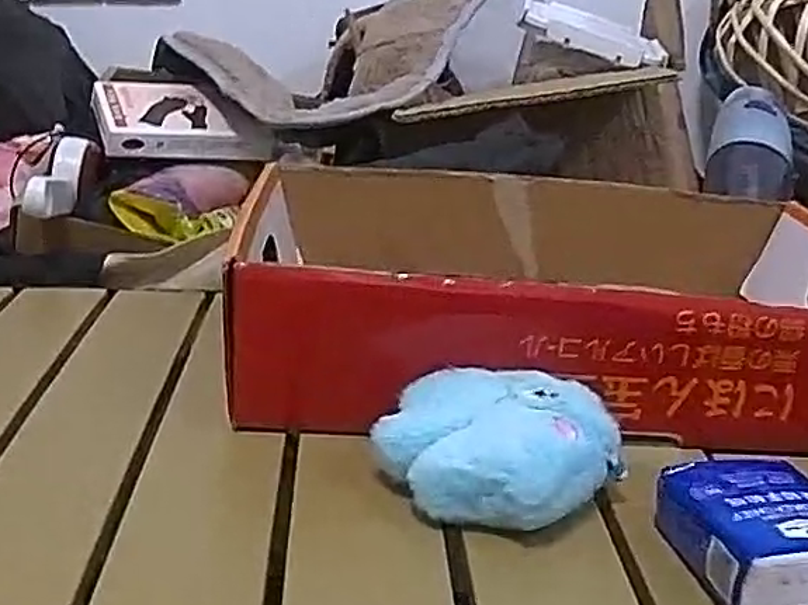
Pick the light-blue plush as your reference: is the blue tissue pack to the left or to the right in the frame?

right

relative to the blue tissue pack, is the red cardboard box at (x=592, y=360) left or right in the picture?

left

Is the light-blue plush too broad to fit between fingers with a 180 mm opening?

nope

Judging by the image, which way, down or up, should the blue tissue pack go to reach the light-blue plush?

up

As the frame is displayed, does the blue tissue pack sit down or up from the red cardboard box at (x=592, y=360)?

down

